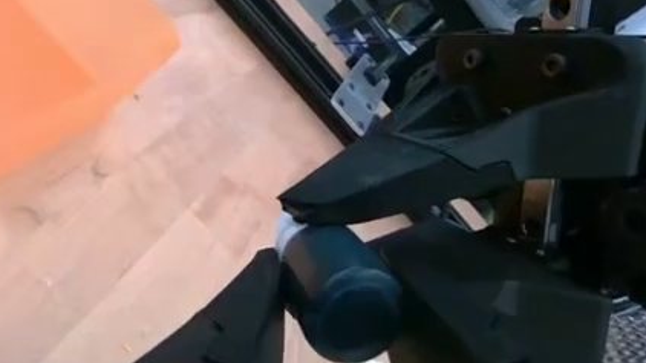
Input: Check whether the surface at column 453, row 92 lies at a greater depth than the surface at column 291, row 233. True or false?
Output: true
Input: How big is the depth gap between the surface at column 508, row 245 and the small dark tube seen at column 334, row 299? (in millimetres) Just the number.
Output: 57
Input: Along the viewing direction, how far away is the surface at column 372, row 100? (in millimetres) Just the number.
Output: 582
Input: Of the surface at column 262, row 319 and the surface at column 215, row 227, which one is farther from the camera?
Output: surface at column 215, row 227
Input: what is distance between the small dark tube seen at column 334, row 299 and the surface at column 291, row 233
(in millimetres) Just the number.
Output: 23
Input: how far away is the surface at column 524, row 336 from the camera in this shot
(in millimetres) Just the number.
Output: 70
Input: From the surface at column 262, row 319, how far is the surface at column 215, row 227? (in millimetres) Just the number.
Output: 258
